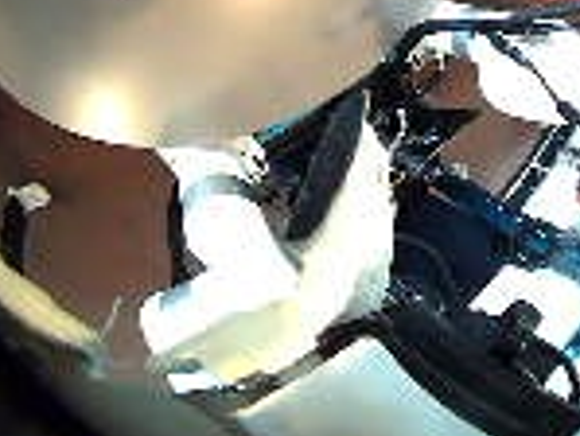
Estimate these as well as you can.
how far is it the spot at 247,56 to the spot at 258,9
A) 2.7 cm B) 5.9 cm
B) 5.9 cm
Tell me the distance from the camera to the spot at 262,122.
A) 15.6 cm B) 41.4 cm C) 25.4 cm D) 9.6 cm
B) 41.4 cm
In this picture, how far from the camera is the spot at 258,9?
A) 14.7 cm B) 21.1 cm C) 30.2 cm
C) 30.2 cm
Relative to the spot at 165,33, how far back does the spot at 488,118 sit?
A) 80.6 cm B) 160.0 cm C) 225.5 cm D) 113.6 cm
B) 160.0 cm
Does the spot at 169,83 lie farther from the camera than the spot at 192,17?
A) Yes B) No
A) Yes
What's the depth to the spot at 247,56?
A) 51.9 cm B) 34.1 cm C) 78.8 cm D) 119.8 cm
B) 34.1 cm
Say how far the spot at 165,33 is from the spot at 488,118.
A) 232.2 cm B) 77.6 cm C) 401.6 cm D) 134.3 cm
A) 232.2 cm
